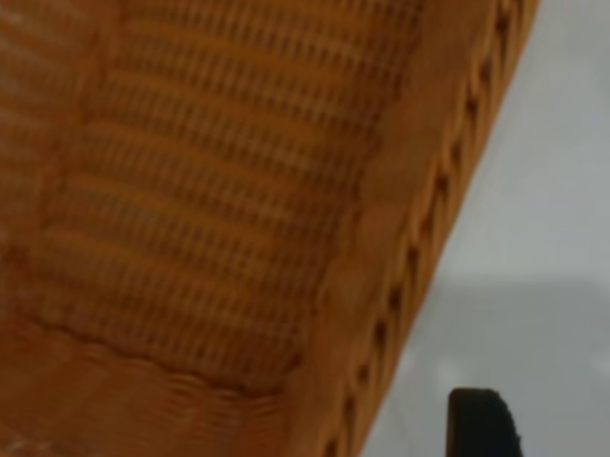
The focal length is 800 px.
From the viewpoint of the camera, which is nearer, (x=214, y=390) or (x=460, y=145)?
(x=460, y=145)

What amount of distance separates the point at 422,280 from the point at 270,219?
115 millimetres

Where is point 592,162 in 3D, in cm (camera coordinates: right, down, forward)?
(12.2, -2.8, 33.9)

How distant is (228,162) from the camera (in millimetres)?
346

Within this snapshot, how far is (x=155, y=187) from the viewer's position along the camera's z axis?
0.351 m

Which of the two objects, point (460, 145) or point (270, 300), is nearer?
point (460, 145)

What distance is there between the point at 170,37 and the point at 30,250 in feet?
0.359

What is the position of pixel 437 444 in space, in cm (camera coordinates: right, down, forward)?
(6.0, 9.8, 35.9)

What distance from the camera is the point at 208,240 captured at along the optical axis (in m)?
0.348

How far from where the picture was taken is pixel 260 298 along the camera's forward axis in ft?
1.129

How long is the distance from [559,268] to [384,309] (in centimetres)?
13.6

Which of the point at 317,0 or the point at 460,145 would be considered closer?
the point at 460,145

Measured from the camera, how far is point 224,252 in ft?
1.137

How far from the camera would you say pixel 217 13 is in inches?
13.71

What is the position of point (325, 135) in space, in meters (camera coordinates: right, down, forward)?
(0.009, -0.039, 0.341)

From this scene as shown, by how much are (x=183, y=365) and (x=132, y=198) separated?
0.075 meters

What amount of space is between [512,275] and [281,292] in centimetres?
10.2

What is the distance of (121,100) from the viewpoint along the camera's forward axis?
353 mm

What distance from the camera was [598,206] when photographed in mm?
340

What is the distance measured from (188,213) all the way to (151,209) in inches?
0.64

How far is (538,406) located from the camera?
346 mm
